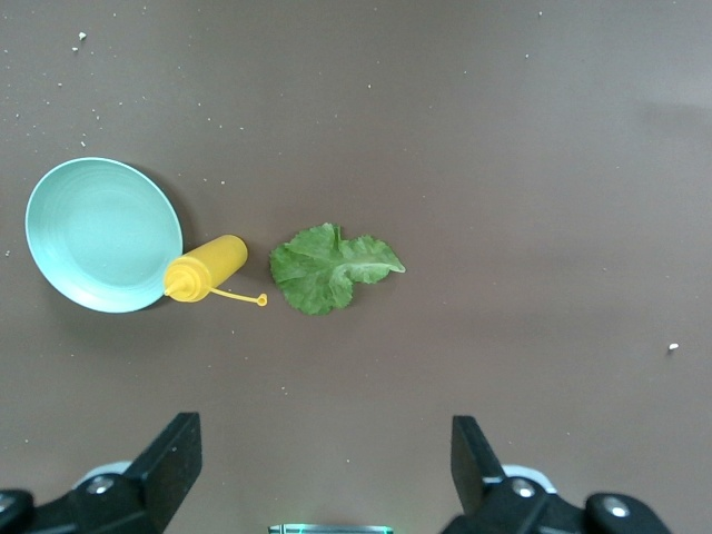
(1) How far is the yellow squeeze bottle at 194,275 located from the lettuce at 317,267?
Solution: Around 17.4 centimetres
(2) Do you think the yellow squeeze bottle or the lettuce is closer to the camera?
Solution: The yellow squeeze bottle
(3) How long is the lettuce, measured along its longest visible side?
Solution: Around 14.0 centimetres
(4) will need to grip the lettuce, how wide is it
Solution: Around 9.8 centimetres
